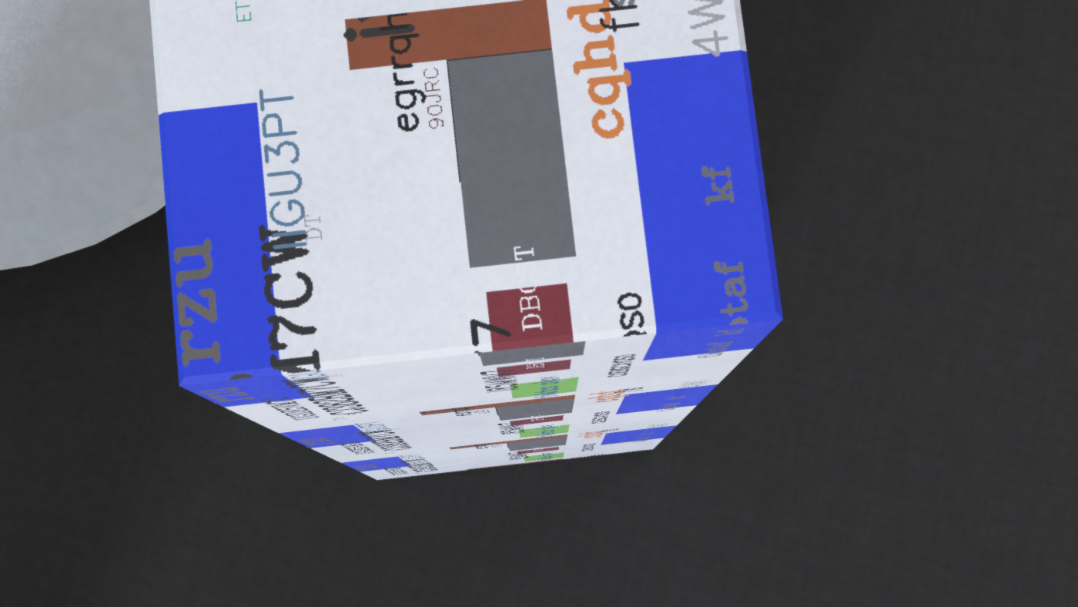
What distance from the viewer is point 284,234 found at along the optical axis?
7.11 inches

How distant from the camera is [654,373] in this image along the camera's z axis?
0.22m

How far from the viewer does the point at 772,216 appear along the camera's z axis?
40.3 centimetres

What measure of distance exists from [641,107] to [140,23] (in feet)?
0.83

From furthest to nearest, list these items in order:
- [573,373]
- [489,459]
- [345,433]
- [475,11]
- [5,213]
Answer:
[5,213] > [489,459] > [345,433] > [573,373] > [475,11]

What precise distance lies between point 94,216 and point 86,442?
0.183 feet

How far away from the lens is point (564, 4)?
18.5 centimetres

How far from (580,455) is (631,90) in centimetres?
21.2

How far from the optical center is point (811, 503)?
39.2cm

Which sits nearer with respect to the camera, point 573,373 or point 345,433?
point 573,373

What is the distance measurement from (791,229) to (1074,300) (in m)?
0.07

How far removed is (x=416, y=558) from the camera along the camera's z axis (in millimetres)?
390

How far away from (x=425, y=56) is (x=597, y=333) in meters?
0.04

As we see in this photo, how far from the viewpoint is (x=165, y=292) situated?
15.75 inches

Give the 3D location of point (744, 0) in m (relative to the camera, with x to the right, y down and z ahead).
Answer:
(0.052, -0.076, 0.411)

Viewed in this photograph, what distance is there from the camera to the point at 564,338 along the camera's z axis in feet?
0.59

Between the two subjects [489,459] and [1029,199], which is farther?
[1029,199]

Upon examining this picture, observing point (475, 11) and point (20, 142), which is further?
point (20, 142)

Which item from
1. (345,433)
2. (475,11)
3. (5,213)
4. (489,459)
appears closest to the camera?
(475,11)

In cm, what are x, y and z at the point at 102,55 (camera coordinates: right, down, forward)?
(-10.8, -6.2, 40.5)

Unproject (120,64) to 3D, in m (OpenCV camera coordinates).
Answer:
(-0.104, -0.059, 0.405)

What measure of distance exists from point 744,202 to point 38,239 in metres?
0.24

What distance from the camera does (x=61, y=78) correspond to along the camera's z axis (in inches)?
15.92
